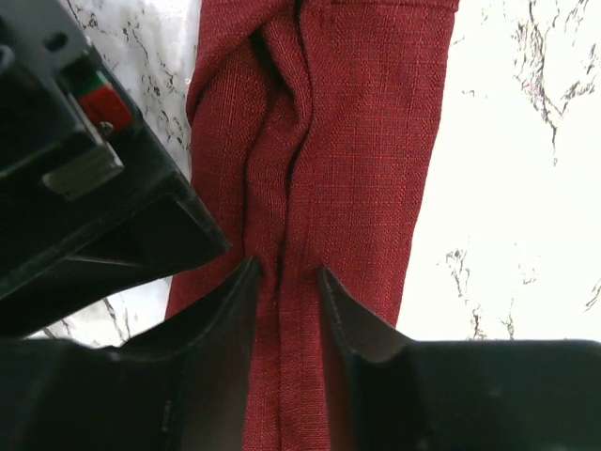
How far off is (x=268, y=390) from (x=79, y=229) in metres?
0.124

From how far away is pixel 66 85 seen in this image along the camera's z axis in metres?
0.051

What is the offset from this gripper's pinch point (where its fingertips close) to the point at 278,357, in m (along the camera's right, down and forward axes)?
(-0.004, 0.036, 0.009)

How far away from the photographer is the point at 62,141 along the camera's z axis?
0.145 feet

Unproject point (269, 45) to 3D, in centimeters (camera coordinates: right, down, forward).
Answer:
(-1.2, -6.3, 12.5)

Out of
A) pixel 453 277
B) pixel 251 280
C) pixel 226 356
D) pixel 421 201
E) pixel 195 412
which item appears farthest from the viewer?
pixel 453 277

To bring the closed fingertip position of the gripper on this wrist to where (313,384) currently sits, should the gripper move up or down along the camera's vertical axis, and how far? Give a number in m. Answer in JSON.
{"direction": "down", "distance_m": 0.049}

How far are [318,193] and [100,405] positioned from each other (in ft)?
0.358

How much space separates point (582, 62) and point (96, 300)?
0.219 metres

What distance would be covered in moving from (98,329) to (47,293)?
78mm

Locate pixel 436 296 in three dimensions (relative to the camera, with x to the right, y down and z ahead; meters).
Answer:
(0.068, 0.034, 0.186)

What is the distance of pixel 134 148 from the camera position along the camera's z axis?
64 mm

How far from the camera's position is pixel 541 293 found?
199mm

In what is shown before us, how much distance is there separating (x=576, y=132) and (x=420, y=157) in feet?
0.304

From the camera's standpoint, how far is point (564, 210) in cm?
18.7

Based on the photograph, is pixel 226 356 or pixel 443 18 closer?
pixel 226 356

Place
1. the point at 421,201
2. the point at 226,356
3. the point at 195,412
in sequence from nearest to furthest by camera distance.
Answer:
the point at 195,412 < the point at 226,356 < the point at 421,201

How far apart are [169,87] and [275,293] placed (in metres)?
0.090

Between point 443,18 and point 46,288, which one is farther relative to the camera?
point 443,18

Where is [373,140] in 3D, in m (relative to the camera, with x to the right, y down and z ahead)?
(0.027, -0.034, 0.139)

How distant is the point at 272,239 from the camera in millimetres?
142

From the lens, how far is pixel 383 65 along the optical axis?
0.132 m

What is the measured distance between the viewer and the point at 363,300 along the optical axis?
0.159 m

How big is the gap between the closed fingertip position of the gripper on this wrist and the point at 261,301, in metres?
0.015

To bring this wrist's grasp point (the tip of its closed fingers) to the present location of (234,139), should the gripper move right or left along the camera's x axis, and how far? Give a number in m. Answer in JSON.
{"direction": "left", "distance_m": 0.018}

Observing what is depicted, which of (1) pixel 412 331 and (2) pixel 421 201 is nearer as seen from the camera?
(2) pixel 421 201

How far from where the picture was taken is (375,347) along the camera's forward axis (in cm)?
7.2
